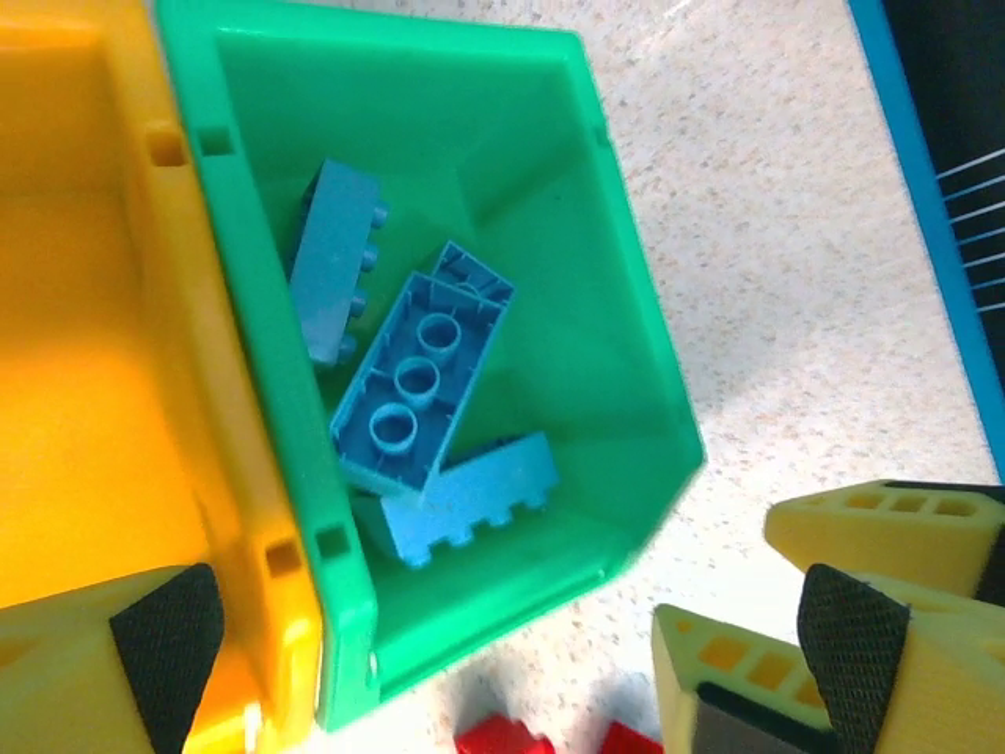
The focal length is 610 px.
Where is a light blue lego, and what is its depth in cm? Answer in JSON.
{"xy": [479, 487], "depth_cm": 19.7}
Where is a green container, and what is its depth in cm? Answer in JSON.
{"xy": [476, 124], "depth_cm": 20.9}
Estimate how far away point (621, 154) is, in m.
0.302
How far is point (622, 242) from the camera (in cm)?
18.7
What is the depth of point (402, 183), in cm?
23.6
